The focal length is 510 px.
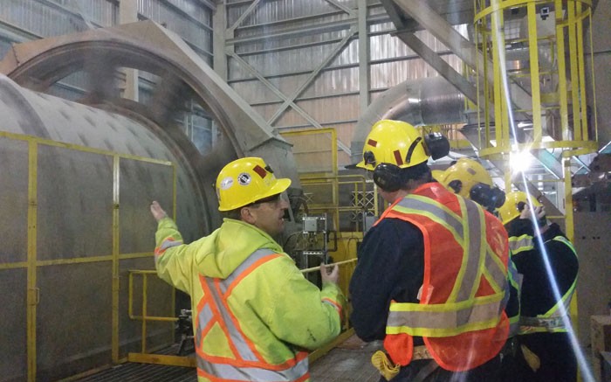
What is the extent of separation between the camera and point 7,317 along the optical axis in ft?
11.1

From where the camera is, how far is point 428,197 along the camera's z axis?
66.5 inches

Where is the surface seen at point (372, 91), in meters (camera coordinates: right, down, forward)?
(2.01, -2.99, 15.45)

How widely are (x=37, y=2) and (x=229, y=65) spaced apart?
7189 millimetres

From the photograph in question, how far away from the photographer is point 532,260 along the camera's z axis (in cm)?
287

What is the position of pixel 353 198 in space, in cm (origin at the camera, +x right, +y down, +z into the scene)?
(96, 16, 1021)

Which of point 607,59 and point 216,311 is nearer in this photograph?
point 216,311

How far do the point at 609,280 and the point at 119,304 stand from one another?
4.99 metres

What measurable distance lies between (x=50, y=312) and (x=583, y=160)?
13.7ft

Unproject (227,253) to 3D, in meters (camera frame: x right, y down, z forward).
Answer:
(-0.26, 0.21, 1.73)

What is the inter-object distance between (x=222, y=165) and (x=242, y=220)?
13.0 feet

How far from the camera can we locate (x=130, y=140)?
5156 mm

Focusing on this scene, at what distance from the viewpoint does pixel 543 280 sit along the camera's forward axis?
2.87 m

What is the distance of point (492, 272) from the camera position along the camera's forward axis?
1.72m

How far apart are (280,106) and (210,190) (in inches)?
425

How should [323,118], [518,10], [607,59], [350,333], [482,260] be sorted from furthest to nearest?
[323,118] → [350,333] → [518,10] → [607,59] → [482,260]

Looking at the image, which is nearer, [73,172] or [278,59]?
[73,172]

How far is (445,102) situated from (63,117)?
248 inches

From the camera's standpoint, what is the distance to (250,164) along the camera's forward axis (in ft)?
6.61

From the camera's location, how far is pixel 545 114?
18.5 ft

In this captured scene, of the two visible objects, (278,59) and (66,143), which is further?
(278,59)

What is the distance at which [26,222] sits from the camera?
3.49 meters

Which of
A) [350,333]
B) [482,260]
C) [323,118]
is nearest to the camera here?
[482,260]
